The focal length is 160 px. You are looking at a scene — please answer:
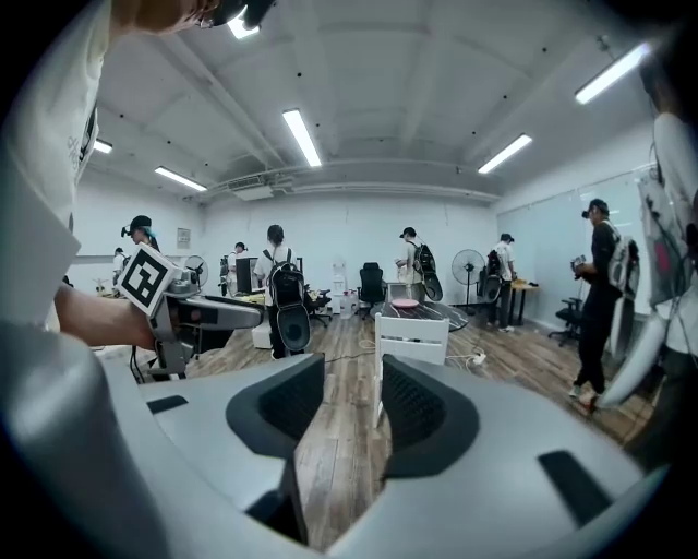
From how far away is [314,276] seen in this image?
377.3cm

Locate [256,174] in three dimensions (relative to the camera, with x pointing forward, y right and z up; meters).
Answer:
(2.712, -1.873, 2.036)

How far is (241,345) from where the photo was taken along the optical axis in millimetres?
1969

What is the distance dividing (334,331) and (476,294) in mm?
3606

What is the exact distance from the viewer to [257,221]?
3810 millimetres

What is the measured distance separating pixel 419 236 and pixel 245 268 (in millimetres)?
3525

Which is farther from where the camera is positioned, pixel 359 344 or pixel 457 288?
pixel 457 288

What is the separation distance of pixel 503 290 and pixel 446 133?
3151 mm

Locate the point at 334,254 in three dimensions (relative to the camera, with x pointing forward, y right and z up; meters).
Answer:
(3.745, -0.387, 0.498)

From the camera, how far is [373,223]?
3.692m

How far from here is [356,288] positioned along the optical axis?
3749 mm

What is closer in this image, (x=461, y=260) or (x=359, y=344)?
(x=359, y=344)

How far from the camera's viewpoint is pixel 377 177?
3557 mm

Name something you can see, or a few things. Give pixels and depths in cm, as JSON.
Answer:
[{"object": "floor fan", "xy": [469, 264], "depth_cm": 317.8}, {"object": "pink dish", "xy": [405, 302], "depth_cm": 147.8}]

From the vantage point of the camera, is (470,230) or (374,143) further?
(470,230)

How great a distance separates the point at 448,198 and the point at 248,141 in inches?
176.08

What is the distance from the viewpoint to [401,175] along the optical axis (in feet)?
11.491

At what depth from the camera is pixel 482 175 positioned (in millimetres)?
3188
